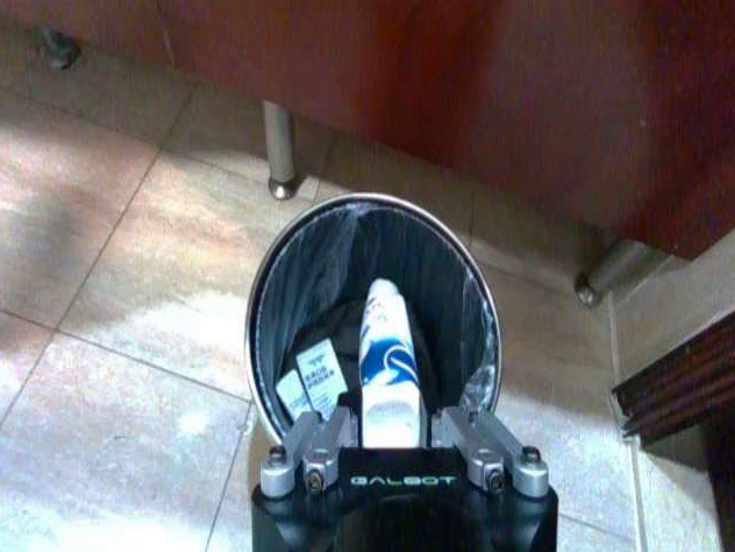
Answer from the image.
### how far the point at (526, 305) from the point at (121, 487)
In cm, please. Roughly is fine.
67 cm

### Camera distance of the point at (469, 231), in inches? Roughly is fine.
30 in

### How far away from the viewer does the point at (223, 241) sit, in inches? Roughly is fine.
26 in

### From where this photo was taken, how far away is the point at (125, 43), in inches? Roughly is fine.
21 in

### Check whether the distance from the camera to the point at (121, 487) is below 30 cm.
no

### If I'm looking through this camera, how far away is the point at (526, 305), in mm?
699 mm

